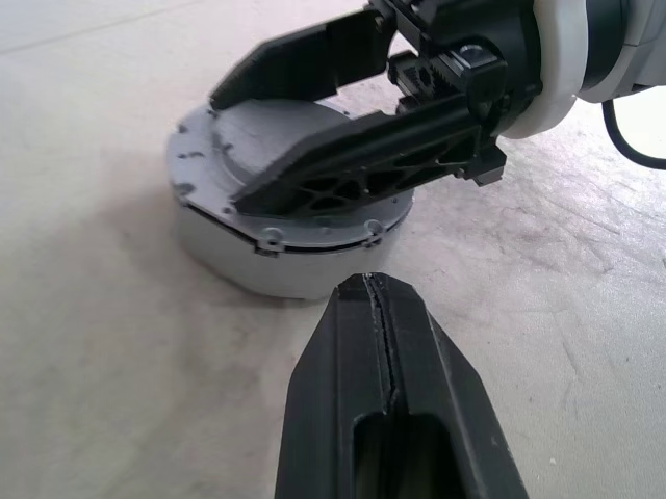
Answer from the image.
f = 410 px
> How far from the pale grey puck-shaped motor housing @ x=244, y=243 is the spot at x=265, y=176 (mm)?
About 20mm.
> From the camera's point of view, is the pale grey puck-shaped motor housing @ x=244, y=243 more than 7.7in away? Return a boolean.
false
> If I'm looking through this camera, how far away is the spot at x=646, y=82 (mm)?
123mm.
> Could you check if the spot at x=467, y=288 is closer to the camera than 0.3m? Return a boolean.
true
